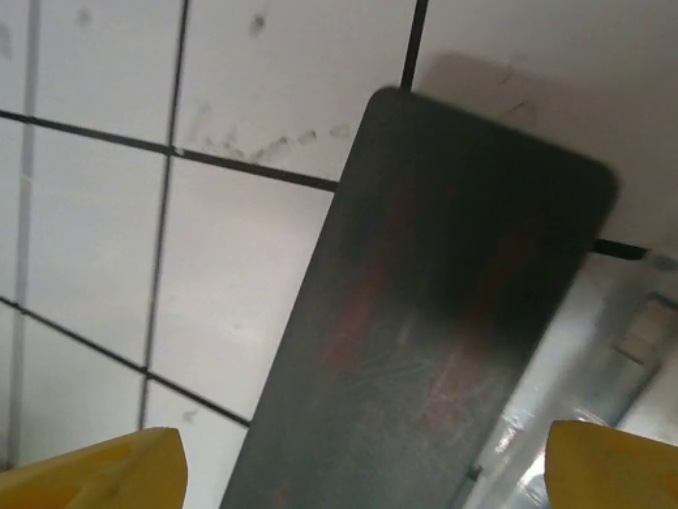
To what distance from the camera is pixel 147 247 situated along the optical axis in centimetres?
22.7

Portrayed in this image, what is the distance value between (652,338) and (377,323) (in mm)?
74

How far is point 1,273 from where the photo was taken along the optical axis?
28.7cm

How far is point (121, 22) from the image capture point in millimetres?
224

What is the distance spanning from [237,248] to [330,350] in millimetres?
64

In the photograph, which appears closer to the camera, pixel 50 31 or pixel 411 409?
pixel 411 409

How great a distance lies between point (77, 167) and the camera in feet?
0.810

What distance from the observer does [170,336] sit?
0.739 ft

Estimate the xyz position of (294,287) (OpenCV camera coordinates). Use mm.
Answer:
(-17, 12, 191)

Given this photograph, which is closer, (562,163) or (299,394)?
(562,163)

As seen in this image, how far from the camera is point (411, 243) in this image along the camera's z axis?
0.149 meters

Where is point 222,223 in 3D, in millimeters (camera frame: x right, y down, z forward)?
(-46, -12, 205)

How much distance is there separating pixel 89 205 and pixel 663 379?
0.238 meters

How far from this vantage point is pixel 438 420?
0.149 m

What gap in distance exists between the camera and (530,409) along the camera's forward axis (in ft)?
0.493

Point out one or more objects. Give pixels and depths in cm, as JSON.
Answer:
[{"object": "pencil case", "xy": [430, 363], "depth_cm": 14.8}]

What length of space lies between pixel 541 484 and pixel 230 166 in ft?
0.501

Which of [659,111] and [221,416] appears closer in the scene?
[659,111]
